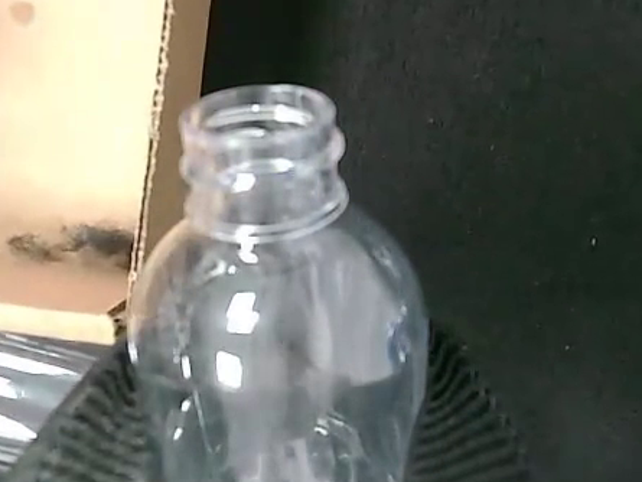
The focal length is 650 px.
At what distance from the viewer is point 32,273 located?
163 mm

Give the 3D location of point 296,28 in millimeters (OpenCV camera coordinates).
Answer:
(-7, -57, 177)

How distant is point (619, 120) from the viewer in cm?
17.9

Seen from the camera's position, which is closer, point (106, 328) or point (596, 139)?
point (106, 328)

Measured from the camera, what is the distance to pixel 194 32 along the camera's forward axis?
156 millimetres

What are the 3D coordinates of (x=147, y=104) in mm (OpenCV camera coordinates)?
(-46, -37, 176)

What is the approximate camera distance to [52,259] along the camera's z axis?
0.179m

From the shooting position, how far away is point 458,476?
9.0 centimetres

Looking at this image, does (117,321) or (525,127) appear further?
(525,127)

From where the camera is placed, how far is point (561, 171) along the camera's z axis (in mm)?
180

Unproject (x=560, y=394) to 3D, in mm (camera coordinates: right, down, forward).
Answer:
(69, 44, 189)

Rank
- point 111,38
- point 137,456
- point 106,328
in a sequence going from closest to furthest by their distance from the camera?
point 137,456, point 106,328, point 111,38

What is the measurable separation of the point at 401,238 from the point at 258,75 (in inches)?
2.34

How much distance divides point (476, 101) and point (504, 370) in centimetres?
7.6

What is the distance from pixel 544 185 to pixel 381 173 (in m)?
0.045

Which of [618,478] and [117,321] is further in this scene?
[618,478]

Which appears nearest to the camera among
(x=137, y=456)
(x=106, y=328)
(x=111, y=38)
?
(x=137, y=456)

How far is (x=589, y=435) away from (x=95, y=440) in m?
0.149

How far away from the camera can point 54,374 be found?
0.167 m

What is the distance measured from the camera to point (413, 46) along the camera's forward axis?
177 mm

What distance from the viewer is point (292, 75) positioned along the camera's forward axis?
17.8 centimetres

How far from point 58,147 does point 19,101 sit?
1.6cm

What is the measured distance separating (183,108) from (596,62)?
0.110m
